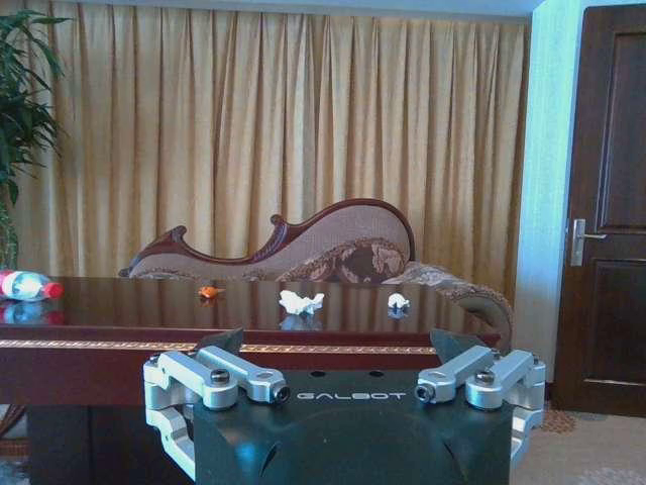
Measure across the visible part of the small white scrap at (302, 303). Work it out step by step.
True size ≈ 8.6 cm
Opposite edges: (279, 301), (321, 305)
Apparent size = √((321 − 279)² + (305 − 301)²) = 42 px
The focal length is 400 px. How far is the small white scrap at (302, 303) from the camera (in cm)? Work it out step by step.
Distance = focal length × true size ÷ apparent size = 400 × 8.6 ÷ 42 = 81.9 cm
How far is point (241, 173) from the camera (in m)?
2.789
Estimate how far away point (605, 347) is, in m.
2.009
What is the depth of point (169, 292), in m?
0.954
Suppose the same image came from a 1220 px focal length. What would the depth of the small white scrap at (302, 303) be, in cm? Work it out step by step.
Distance = focal length × true size ÷ apparent size = 1220 × 8.6 ÷ 42 = 249.8 cm
